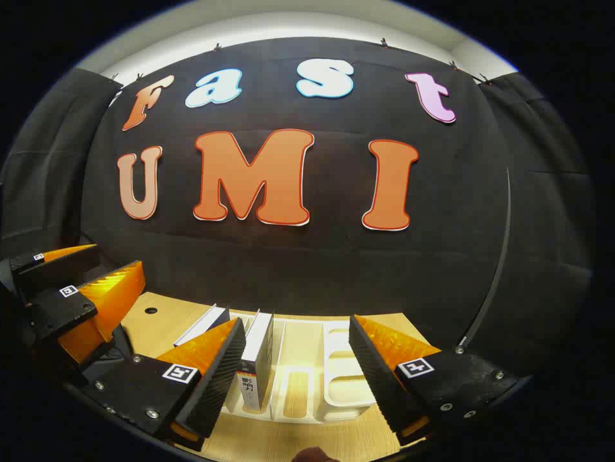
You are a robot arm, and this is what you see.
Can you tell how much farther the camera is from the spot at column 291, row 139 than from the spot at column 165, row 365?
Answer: The spot at column 291, row 139 sits deeper in the scene than the spot at column 165, row 365, by 17.7 inches.
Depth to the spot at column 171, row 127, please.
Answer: The z-distance from the camera to the spot at column 171, row 127 is 20.2 inches.
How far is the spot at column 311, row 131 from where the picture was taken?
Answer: The spot at column 311, row 131 appears at a camera distance of 19.8 inches.
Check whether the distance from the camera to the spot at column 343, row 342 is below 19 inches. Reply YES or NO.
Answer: YES.
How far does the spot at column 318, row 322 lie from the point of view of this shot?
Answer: In camera coordinates, the spot at column 318, row 322 has a depth of 15.0 inches.
